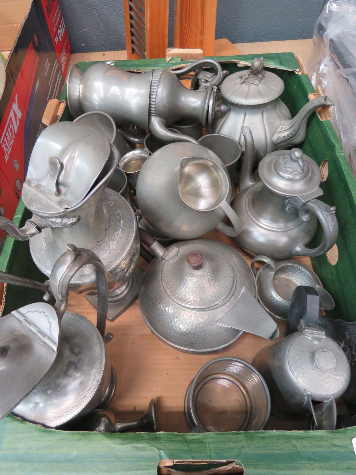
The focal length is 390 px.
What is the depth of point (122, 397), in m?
0.64
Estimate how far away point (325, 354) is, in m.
0.51
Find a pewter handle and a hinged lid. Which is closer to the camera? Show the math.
Pewter handle: pixel (69, 272), depth ≈ 38.7 cm
Hinged lid: pixel (64, 166), depth ≈ 43.4 cm
Compare the depths: 38.7 < 43.4
Answer: pewter handle
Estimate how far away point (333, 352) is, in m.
0.51
